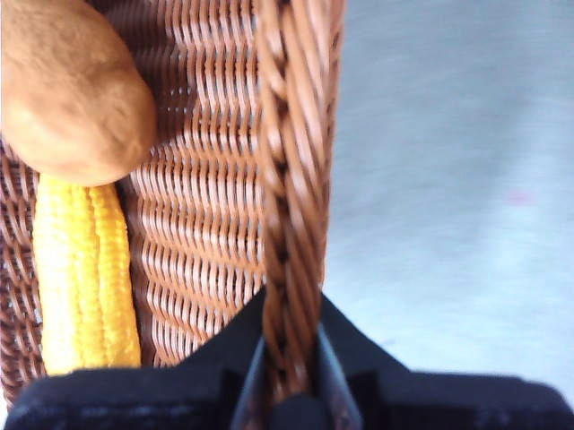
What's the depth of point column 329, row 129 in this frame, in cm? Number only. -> 9.0
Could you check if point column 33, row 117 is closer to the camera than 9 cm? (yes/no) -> no
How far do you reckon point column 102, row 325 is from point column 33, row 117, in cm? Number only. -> 9.9
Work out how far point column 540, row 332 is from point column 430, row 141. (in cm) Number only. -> 15.0
